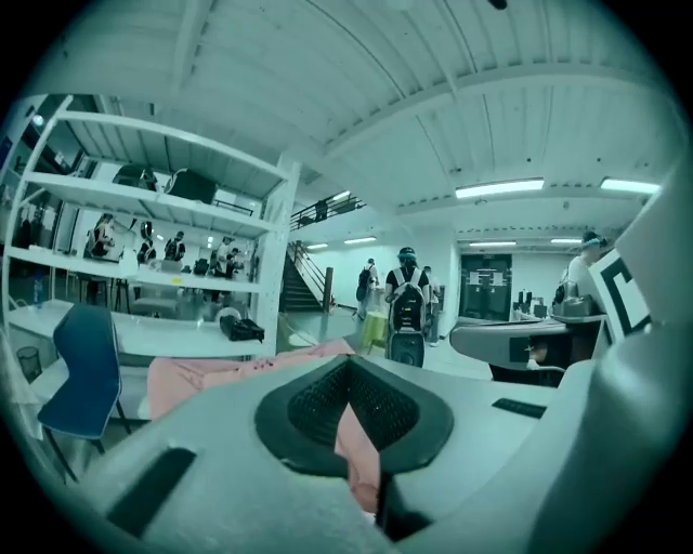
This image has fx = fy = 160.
depth order the seat @ (x=217, y=373) vs the point at (x=350, y=250) - farther: The point at (x=350, y=250).
lens-to-point at (x=316, y=249) distance: 6.2 meters.
the point at (x=376, y=338) depth from viewpoint: 2.0 meters.
true distance the seat @ (x=217, y=373) to the point at (x=366, y=176): 2.8 meters.
